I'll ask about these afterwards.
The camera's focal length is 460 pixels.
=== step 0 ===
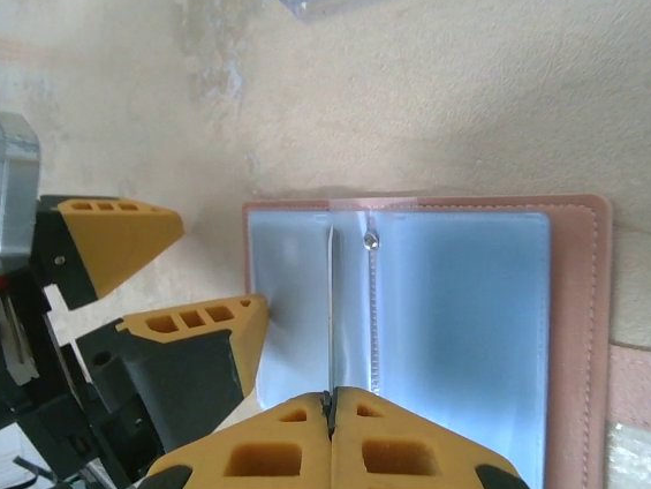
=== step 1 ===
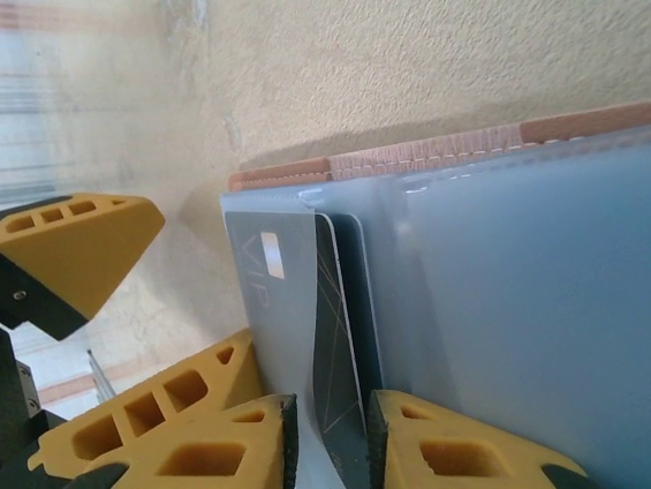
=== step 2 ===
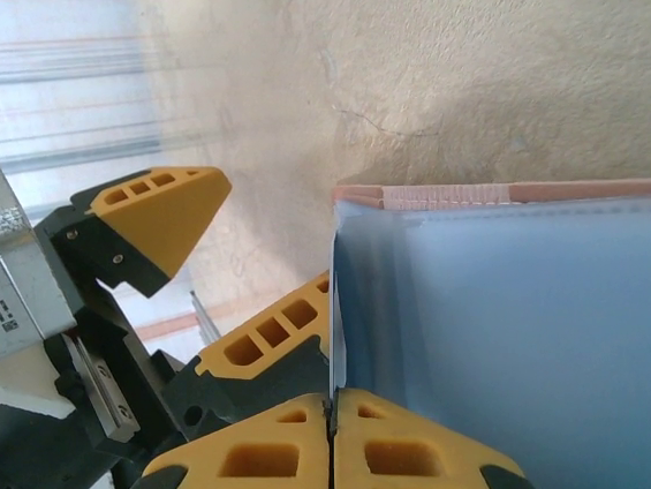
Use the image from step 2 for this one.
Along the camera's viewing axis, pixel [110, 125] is 67.0 cm out.
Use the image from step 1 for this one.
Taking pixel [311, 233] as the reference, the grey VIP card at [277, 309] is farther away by 2.2 cm.
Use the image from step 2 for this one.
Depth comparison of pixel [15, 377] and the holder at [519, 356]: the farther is pixel [15, 377].
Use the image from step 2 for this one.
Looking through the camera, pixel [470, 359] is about 9.9 cm away.
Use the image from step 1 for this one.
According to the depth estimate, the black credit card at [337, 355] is 9.8 cm from the camera.
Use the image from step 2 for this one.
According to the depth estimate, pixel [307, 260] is 21.9 cm from the camera.
